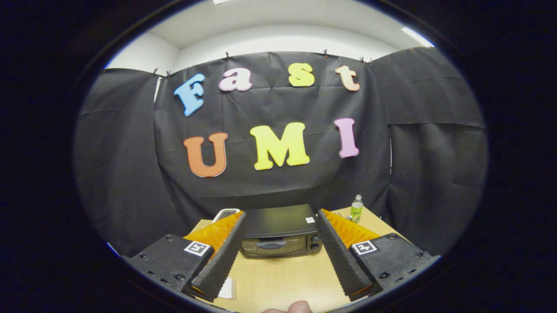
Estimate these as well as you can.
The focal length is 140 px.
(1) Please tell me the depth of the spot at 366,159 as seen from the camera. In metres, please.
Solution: About 0.979 metres from the camera.
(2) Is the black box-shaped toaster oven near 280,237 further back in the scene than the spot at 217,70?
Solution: No
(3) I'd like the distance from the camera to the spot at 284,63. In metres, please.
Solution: About 0.850 metres from the camera.
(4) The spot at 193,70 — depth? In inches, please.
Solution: It's 28.8 inches away.
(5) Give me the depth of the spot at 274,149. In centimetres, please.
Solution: That's 91.4 centimetres.
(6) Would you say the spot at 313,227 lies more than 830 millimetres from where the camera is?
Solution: No
